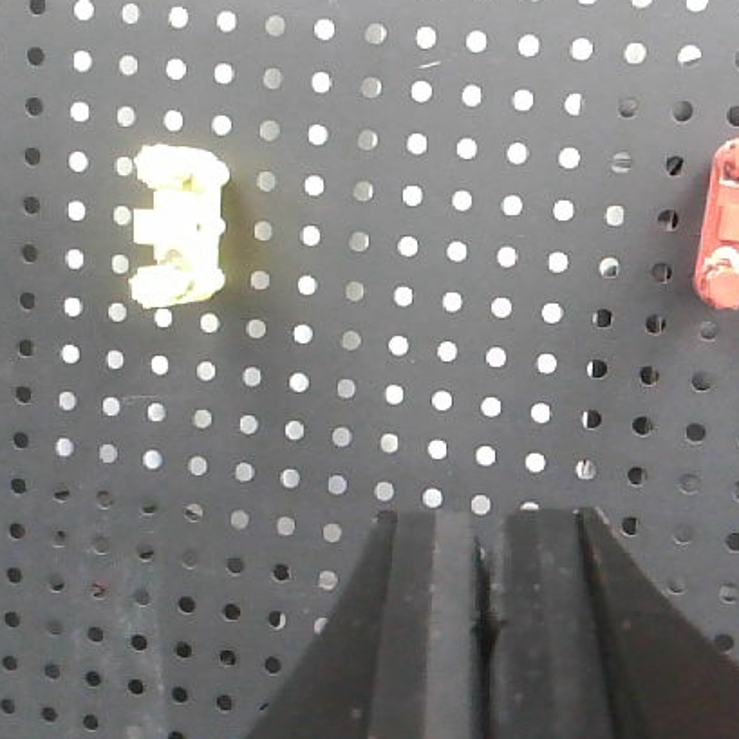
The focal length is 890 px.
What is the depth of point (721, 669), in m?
0.078
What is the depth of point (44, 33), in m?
0.298
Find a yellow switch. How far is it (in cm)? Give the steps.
Pixel: (181, 223)
Edges: (176, 304), (183, 146)
Size in the image = √((183 − 176)² + (304 − 146)²) = 158 px
Actual size ≈ 4.9 cm
Depth = focal length × actual size ÷ size in the image = 890 × 4.9 ÷ 158 = 27.6 cm
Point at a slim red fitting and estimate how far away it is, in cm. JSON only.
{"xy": [732, 219], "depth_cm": 25.4}
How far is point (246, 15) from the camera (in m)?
0.288
